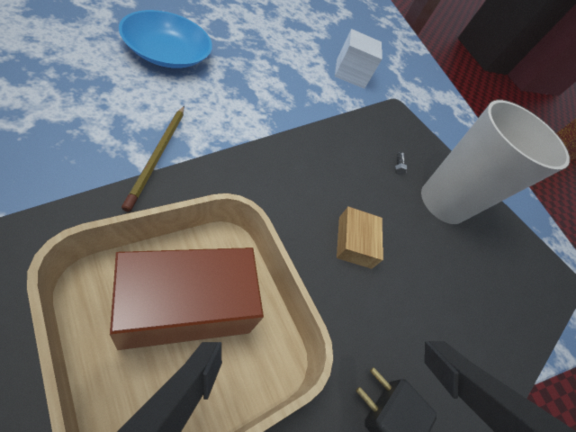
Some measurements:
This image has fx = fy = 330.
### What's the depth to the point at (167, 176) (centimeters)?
29.2

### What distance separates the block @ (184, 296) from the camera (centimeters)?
19.5

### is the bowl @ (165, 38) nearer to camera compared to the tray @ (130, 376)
No

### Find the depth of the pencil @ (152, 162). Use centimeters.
28.6

